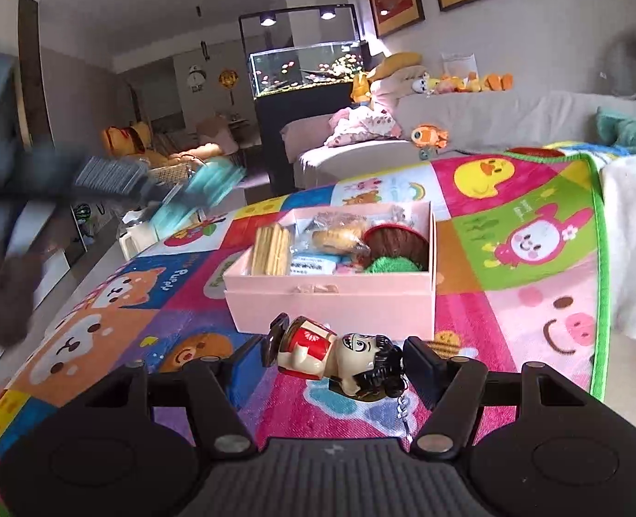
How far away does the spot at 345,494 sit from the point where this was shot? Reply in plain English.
From the viewpoint of this photo, the spot at 345,494 is 4.4 centimeters away.

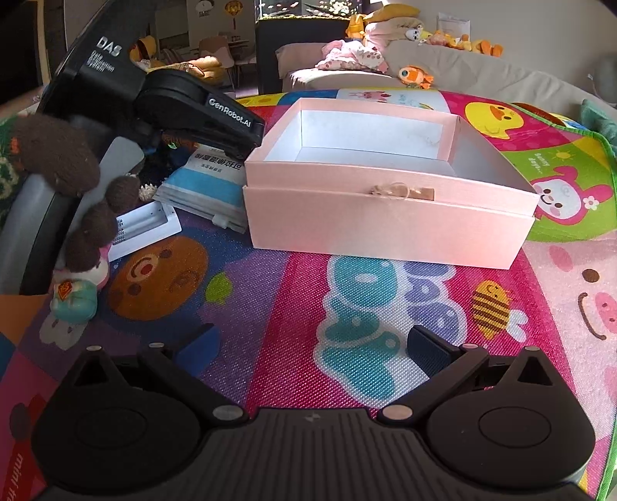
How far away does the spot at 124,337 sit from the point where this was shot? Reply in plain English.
From the viewpoint of this photo, the spot at 124,337 is 14.8 centimeters away.

